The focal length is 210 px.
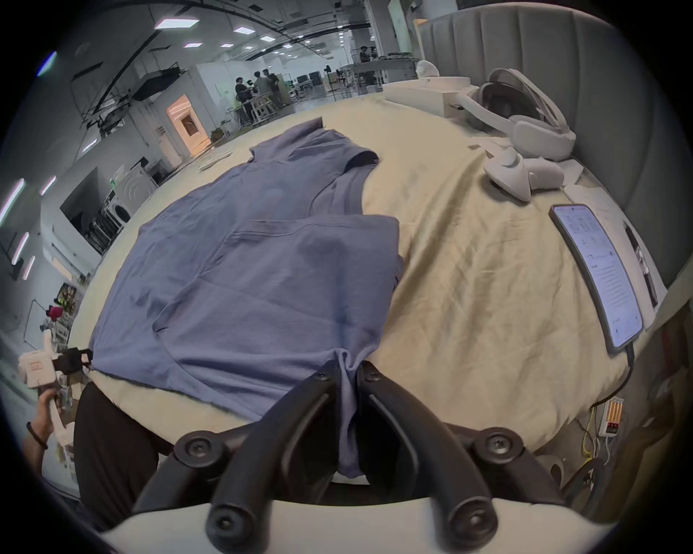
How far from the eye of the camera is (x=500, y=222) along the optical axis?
5.95 inches

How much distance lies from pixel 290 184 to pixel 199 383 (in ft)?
0.822

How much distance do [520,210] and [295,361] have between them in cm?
24.4

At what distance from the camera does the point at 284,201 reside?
22.8 cm

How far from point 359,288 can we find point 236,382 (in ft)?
0.345

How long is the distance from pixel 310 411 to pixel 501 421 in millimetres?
107

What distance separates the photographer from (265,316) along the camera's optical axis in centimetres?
13.7

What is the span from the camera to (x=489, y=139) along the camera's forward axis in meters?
0.230

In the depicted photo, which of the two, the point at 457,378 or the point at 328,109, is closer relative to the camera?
the point at 457,378

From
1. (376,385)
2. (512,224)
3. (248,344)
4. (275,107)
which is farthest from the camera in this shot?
(275,107)

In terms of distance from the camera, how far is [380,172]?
0.227m

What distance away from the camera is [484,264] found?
0.435ft

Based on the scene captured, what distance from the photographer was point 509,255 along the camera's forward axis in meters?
0.132

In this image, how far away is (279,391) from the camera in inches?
4.27

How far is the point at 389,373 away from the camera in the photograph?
109 mm

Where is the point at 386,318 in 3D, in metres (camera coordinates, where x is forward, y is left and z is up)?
(0.122, -0.024, -0.025)

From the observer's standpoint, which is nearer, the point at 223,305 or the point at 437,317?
the point at 437,317

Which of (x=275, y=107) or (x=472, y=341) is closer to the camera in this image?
(x=472, y=341)

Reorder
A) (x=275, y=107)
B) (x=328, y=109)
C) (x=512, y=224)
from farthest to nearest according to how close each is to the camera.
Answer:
(x=275, y=107) → (x=328, y=109) → (x=512, y=224)

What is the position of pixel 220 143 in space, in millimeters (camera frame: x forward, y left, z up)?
(3983, 3301, 3512)

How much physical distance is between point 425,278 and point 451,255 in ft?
0.099

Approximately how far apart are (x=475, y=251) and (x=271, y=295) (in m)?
0.161

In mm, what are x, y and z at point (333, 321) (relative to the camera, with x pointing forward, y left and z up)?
(127, 8, -28)
